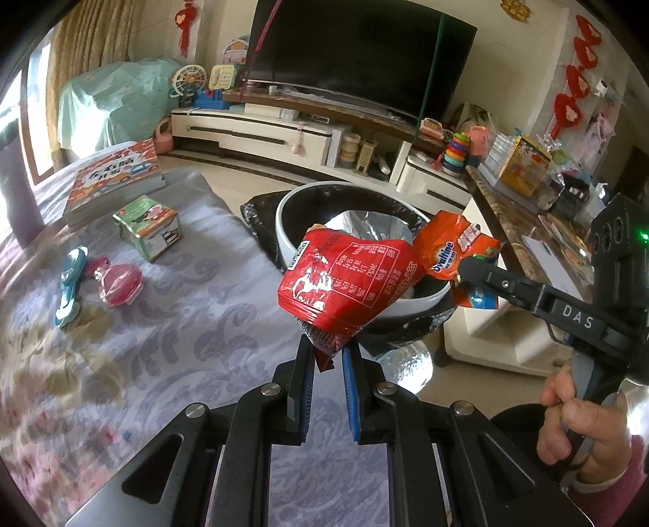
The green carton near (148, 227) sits 184 millimetres from the camera.
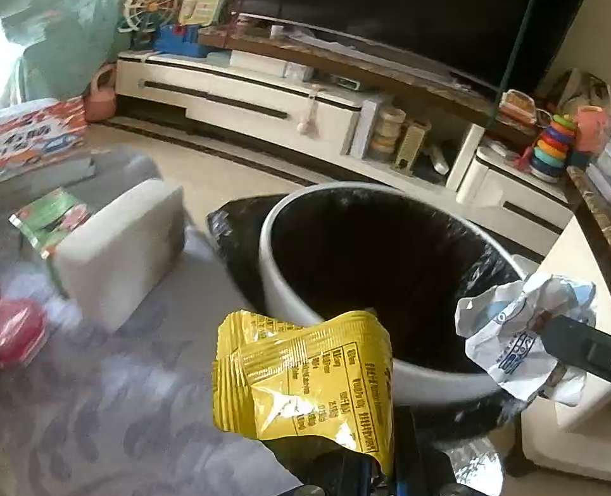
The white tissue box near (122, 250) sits 204 millimetres from the camera.
